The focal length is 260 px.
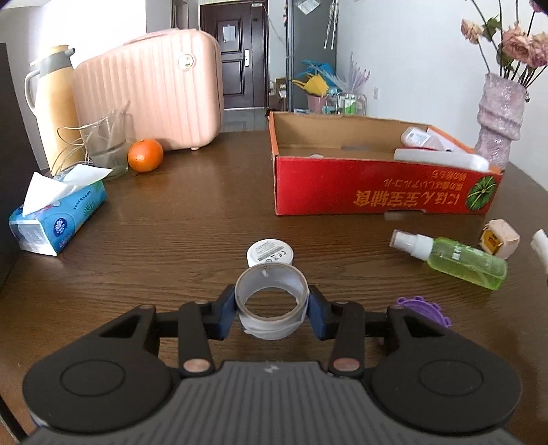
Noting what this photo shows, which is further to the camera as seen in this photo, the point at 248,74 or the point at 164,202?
the point at 248,74

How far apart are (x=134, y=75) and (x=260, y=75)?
4381 mm

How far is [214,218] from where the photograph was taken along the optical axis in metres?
0.285

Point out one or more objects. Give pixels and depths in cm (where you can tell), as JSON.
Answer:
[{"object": "tissue pack", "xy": [57, 213], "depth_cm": 22.8}, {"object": "white round lid", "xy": [269, 252], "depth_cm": 22.5}, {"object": "beige plug adapter", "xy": [498, 237]}, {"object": "green spray bottle", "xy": [456, 260], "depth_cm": 18.9}, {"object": "purple lid", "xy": [424, 307]}, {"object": "red cardboard box", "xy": [377, 186], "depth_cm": 26.0}]

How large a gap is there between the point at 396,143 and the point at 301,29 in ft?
8.849

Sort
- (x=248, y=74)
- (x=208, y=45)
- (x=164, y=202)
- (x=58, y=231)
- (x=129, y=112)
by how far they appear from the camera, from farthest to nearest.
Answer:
(x=248, y=74)
(x=129, y=112)
(x=208, y=45)
(x=164, y=202)
(x=58, y=231)

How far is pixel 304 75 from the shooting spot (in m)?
2.394

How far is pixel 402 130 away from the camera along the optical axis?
43.5 centimetres

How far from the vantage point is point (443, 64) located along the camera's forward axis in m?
0.810

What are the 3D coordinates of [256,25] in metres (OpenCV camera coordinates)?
(-0.275, -3.497, 3.393)

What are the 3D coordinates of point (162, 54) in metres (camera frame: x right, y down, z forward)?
(-0.189, -0.298, 0.334)

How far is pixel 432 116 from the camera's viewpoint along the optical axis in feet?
3.295

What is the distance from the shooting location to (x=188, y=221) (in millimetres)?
282

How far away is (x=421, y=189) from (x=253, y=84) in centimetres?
461.8

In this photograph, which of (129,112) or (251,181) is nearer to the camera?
(251,181)

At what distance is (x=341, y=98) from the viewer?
1.764m

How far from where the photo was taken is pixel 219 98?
1.441 feet

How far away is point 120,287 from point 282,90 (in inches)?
152.42
